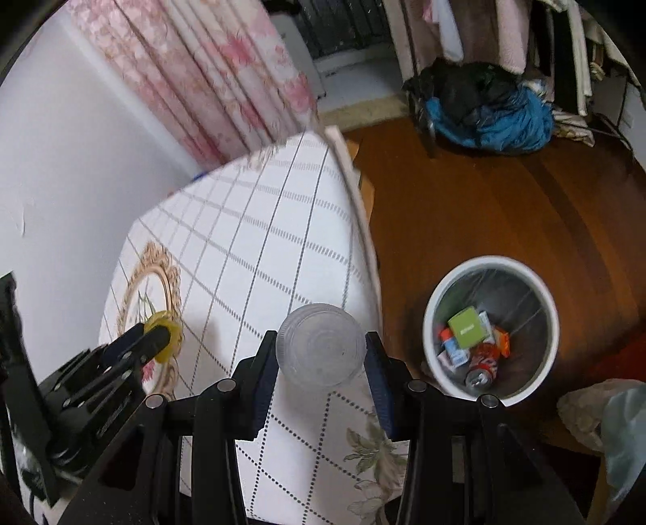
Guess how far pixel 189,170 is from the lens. 1164 millimetres.
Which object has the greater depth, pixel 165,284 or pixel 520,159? Pixel 520,159.
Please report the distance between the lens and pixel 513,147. 648 millimetres.
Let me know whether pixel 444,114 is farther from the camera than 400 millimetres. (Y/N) Y.
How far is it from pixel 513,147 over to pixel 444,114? 310 millimetres.
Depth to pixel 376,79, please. 1343 millimetres.
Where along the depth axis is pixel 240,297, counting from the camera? 280 millimetres.
